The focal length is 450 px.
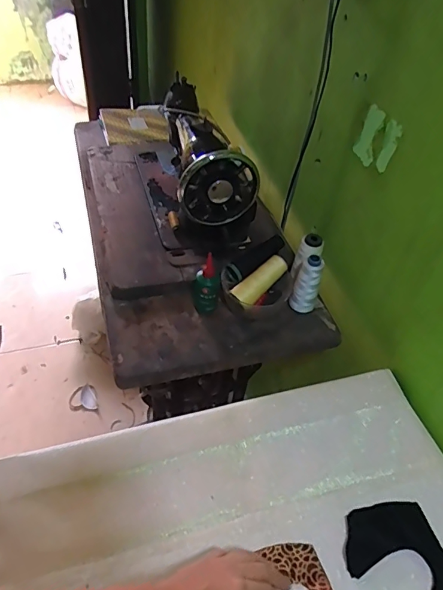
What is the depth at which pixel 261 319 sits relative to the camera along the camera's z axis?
769 mm

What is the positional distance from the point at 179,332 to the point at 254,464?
255 millimetres

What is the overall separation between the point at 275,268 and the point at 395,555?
17.60 inches

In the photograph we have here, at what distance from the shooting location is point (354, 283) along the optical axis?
0.83 m

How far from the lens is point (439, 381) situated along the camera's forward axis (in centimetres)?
63.3

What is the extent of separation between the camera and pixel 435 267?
2.006 feet

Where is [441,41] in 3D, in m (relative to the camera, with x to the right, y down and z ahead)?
(0.265, -0.306, 0.539)

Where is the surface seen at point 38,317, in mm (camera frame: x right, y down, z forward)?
(-699, 85, 1700)

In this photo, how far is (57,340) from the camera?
5.377 feet

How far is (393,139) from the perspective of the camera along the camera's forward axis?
2.143 feet

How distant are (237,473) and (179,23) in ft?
5.60

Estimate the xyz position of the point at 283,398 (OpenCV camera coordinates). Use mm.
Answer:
(92, 155, 664)

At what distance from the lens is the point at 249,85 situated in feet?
3.84

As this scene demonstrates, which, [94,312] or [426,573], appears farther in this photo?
[94,312]

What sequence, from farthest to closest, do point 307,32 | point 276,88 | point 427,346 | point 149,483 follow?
point 276,88
point 307,32
point 427,346
point 149,483

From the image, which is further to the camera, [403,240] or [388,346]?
[388,346]

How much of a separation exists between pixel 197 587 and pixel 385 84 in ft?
2.22

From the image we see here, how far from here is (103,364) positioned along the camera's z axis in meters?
1.58

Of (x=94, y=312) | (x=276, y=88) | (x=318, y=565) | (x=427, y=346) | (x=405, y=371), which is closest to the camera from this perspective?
(x=318, y=565)

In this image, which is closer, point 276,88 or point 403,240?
point 403,240

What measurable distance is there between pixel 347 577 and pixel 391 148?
0.57m

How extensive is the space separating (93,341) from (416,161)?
4.290 feet

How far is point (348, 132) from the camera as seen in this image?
76.2cm
